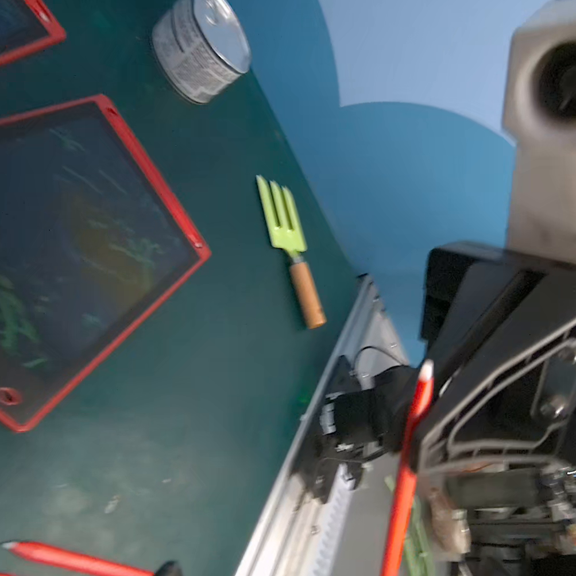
measured fingertip distance to the green fork = 44.5 cm
fingertip distance (the tin can) = 41.3 cm
lateral correction for the stylus = right
TCP to the stylus along tool axis = 2.7 cm
